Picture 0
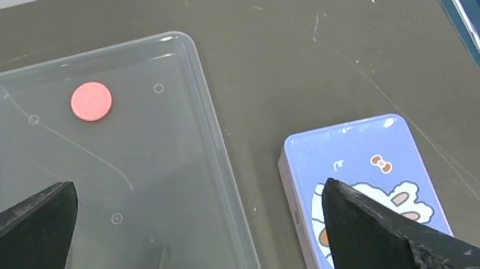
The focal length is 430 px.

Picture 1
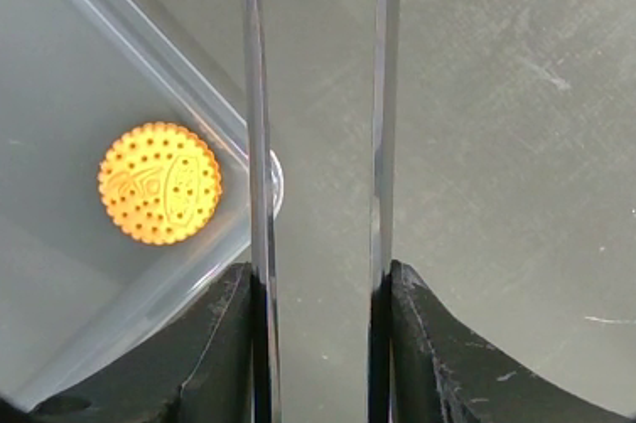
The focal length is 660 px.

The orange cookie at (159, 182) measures 48 mm across.
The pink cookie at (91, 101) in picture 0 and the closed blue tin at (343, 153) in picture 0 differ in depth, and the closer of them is the closed blue tin.
